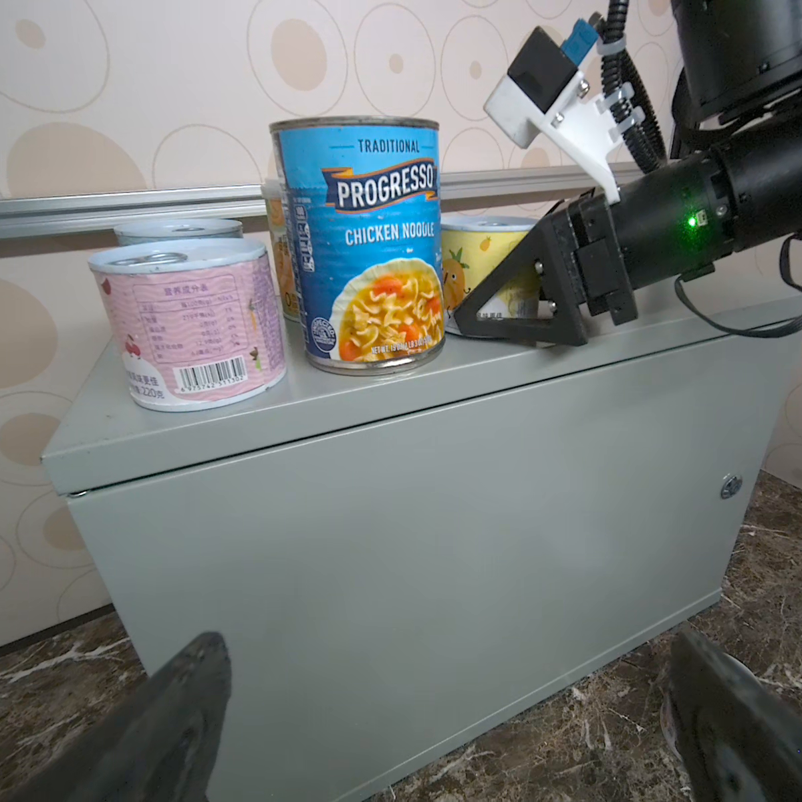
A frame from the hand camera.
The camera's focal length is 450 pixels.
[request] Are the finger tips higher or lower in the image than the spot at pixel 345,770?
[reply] Higher.
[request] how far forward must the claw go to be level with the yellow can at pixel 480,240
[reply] 21.6 centimeters.
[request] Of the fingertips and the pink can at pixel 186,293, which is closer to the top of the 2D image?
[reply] The pink can at pixel 186,293.
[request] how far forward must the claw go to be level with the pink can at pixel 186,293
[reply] 12.9 centimeters.
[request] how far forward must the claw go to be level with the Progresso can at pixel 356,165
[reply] 16.0 centimeters.
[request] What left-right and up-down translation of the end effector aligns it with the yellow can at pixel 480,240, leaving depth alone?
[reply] Right 2.1 centimeters / up 4.8 centimeters.
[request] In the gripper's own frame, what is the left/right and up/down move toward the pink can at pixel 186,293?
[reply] Left 11.0 centimeters / up 4.1 centimeters.
